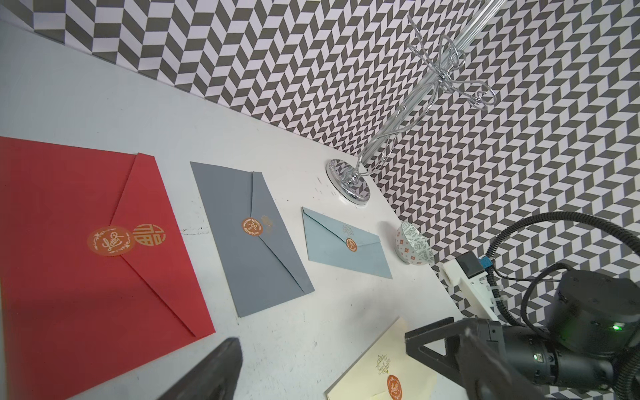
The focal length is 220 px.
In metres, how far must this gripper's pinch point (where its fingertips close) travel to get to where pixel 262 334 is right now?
0.192

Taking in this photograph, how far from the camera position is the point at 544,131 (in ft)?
1.866

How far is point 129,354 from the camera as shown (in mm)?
175

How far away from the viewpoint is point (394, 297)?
1.501 ft

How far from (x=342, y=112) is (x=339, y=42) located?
7.04 inches

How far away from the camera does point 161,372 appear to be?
0.591 feet

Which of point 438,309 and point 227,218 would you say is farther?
point 438,309

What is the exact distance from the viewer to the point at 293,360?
25.5 cm

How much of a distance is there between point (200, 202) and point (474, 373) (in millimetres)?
326

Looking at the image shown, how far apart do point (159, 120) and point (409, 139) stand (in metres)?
0.694

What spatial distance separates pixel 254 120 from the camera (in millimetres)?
521

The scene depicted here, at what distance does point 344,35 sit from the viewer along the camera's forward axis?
49.4 cm

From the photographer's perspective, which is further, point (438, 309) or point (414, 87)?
point (414, 87)

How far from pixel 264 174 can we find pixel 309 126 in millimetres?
276

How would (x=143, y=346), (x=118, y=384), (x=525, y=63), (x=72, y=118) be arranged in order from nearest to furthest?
(x=118, y=384)
(x=143, y=346)
(x=72, y=118)
(x=525, y=63)

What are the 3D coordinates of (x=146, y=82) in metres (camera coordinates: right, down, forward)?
(-0.313, -0.202, 0.363)

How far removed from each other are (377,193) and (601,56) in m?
0.590

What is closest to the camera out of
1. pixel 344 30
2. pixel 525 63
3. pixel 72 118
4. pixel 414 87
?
pixel 72 118

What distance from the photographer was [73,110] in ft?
0.856

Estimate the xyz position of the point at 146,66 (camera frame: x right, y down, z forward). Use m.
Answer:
(-0.314, -0.227, 0.364)

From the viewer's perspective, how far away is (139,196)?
0.822ft

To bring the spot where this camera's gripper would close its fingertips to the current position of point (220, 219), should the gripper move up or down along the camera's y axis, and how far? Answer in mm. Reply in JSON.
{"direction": "up", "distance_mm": 44}

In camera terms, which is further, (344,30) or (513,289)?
(513,289)

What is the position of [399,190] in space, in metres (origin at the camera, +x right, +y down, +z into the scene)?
(0.216, -0.084, 0.806)

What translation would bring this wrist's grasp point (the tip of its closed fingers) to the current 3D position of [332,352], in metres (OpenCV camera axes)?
(-0.010, 0.118, 0.198)

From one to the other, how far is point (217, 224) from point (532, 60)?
0.823m

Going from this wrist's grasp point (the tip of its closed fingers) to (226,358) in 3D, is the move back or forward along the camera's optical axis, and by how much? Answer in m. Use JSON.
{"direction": "back", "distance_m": 0.017}
